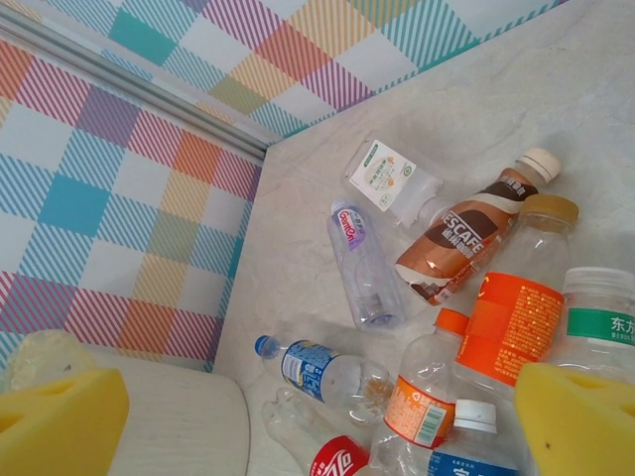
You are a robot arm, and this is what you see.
Operator: Suppose a toss meant for the blue-labelled bottle at (369, 280) hit the orange-label bottle at (514, 319) instead. Did it go wide to the right or left of the target, as seen by the camera?
Robot: right
Operator: Suppose the orange-label bottle at (514, 319) and the blue-labelled bottle at (369, 280) traded spots. Would the orange-label bottle at (514, 319) then be nearer the camera than the blue-labelled bottle at (369, 280)?
Robot: no
Operator: Which way, rightward or leftward in the camera's view, must the orange-label bottle at (514, 319) be slid to knock into the blue-labelled bottle at (369, 280)?
Robot: leftward
Operator: A robot ignoring depth compares the image sizes of the orange-label bottle at (514, 319) and the blue-labelled bottle at (369, 280). Would it underestimate or overestimate the true size of the blue-labelled bottle at (369, 280) relative to the orange-label bottle at (514, 319)?
Robot: underestimate
Operator: Taking max over x of the image's centre point and the brown-label bottle at (463, 238), which would be picked, the object or the centre?
Robot: the object
